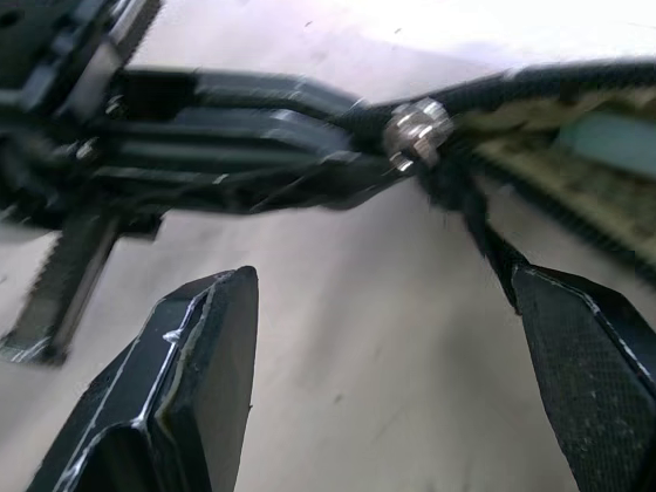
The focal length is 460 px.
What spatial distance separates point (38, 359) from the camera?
112 mm

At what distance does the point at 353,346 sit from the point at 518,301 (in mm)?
77

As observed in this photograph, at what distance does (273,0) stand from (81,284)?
10.09 inches

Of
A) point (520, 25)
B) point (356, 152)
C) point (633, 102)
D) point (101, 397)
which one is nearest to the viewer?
point (101, 397)

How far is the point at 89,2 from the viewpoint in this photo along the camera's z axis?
114mm

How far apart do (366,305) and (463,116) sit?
0.283ft

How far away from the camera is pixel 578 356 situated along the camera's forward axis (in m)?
0.074

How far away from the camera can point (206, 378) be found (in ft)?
0.205

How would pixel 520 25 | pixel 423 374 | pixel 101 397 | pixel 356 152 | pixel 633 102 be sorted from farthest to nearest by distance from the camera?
pixel 520 25
pixel 423 374
pixel 356 152
pixel 633 102
pixel 101 397

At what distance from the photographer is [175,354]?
0.209 ft

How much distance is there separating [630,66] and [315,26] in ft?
0.749

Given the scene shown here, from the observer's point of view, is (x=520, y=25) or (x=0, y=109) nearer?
(x=0, y=109)

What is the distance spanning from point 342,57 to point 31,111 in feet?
0.608

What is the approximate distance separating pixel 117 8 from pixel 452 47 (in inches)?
6.29

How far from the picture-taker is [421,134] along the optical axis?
0.327ft

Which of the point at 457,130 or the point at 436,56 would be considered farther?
the point at 436,56

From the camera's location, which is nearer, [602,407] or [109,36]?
[602,407]

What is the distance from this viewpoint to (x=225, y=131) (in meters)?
0.106

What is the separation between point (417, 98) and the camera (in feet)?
0.335

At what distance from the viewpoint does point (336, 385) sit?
0.160 m

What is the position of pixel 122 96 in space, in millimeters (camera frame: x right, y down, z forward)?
(-56, -40, 123)

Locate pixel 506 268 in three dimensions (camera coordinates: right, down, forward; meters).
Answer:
(0.040, 0.005, 0.104)

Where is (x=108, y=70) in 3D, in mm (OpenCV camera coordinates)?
(-57, -46, 118)
